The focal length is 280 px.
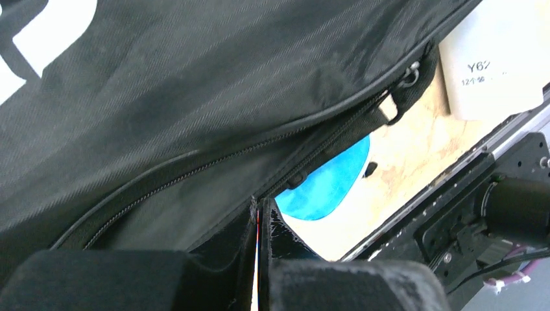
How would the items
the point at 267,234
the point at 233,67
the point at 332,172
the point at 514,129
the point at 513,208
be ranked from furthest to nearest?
the point at 514,129 > the point at 513,208 > the point at 332,172 > the point at 233,67 > the point at 267,234

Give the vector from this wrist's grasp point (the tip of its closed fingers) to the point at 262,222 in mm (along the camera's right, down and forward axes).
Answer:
(1, 0, -38)

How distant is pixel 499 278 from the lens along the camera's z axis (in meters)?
0.31

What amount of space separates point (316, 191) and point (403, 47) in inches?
4.56

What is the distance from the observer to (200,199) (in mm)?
179

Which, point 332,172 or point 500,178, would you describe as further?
point 500,178

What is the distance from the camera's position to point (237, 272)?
6.1 centimetres

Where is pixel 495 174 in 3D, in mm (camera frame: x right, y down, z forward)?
(225, 17, 287)

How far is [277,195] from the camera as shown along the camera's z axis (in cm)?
18.8

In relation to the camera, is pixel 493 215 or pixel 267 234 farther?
pixel 493 215

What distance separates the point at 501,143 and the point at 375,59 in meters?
0.28

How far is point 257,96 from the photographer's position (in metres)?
0.12

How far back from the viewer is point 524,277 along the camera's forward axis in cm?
32.5

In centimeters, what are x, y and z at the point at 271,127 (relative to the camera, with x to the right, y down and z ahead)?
(-0.3, -1.4, 12.2)

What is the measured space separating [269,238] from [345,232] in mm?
168

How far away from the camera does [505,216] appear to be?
0.26 meters

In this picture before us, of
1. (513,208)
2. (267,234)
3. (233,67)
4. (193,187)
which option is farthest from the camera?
(513,208)

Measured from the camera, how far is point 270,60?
11.9 centimetres

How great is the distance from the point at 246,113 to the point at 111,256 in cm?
8.9

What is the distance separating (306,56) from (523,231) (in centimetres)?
26.5

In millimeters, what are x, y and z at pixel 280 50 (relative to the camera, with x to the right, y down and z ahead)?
(0, -46, 119)

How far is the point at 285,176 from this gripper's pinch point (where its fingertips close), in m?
0.04

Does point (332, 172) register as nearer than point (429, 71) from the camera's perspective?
No

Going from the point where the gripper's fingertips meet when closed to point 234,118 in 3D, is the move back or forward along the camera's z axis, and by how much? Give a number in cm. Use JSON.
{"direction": "back", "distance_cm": 3.1}

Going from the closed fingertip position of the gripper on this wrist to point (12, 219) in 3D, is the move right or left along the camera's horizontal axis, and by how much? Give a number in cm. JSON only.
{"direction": "left", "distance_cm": 10.7}

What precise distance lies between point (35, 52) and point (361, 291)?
19.8 cm

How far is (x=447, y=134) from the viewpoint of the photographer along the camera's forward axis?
0.907ft
